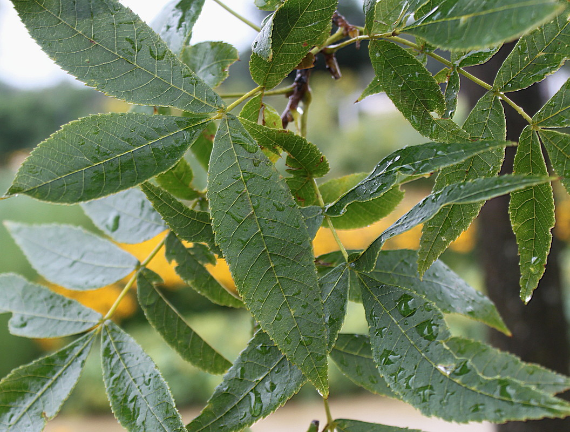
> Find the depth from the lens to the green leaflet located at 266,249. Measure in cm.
Approximately 25.9 cm
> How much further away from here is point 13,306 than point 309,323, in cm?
Approximately 11.1 cm
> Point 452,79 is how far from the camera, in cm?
Approximately 29.4 cm
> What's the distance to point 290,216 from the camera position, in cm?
Approximately 26.1 cm
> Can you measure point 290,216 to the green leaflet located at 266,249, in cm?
Approximately 1.6 cm
